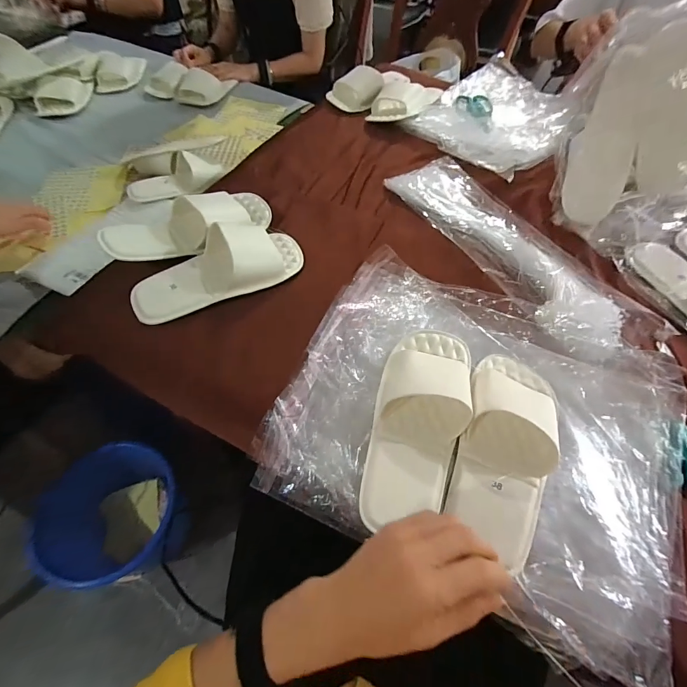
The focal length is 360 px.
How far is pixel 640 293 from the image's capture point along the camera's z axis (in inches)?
21.17

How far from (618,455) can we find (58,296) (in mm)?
785

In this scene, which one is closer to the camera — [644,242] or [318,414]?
[318,414]

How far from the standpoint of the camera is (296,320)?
488 millimetres

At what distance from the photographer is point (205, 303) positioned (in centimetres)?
46.8

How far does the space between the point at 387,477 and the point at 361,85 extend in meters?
0.813

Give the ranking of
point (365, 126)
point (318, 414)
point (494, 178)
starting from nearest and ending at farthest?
point (318, 414)
point (494, 178)
point (365, 126)

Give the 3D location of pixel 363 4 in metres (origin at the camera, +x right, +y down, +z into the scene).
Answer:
(0.068, -1.165, 1.236)

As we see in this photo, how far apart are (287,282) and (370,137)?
0.428 metres

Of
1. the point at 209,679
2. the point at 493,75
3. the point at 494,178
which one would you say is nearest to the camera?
the point at 209,679

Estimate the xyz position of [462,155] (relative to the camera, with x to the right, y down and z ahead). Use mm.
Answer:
(231, -366, 702)

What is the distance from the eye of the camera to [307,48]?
3.560ft

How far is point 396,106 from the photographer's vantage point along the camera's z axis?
29.88 inches

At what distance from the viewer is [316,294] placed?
509 mm

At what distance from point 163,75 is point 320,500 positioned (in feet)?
3.982

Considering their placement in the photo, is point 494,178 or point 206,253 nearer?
point 206,253

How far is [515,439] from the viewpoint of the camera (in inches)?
15.30

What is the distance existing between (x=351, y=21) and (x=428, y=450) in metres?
1.517

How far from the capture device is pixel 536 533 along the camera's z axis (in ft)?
1.127

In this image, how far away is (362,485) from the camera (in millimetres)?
357

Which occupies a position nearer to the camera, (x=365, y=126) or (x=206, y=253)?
(x=206, y=253)

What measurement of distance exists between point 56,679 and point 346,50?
2070 mm

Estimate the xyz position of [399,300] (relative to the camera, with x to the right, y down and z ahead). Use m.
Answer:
(0.075, -0.057, 0.482)
